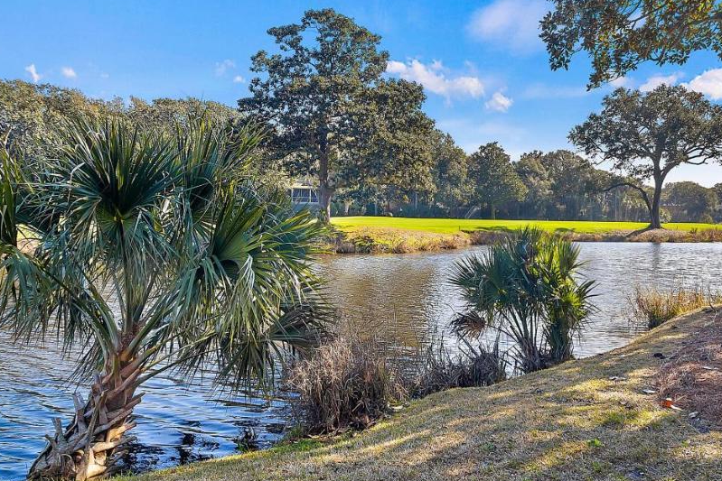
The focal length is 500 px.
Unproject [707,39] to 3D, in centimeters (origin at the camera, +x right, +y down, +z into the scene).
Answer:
(986, -573, 1304)

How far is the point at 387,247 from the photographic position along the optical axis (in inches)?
1312

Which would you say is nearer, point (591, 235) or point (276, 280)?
point (276, 280)

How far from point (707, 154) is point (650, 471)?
53474 mm

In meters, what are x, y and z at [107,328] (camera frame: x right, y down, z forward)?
(-2.74, 0.96, 5.87)

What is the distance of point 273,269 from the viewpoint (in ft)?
18.3

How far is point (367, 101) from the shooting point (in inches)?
1423

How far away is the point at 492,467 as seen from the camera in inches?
161

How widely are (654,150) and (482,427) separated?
51745mm

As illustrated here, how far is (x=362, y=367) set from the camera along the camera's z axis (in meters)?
7.05

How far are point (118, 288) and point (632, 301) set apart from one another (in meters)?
13.7

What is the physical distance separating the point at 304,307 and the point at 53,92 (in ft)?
195

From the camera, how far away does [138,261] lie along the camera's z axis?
17.3 feet

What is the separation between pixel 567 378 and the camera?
6685 mm

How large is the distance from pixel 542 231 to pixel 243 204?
6.26 metres

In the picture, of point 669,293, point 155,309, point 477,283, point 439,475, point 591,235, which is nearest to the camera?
point 439,475

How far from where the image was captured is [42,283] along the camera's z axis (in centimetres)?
516

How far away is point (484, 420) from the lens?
17.4 ft

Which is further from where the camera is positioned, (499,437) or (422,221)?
(422,221)

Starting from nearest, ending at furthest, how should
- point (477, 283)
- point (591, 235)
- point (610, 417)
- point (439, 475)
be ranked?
point (439, 475), point (610, 417), point (477, 283), point (591, 235)

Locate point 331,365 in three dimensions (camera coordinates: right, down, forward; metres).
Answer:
(-0.35, 1.66, 6.69)

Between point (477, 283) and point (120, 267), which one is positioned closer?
point (120, 267)

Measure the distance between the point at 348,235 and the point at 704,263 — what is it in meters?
21.9
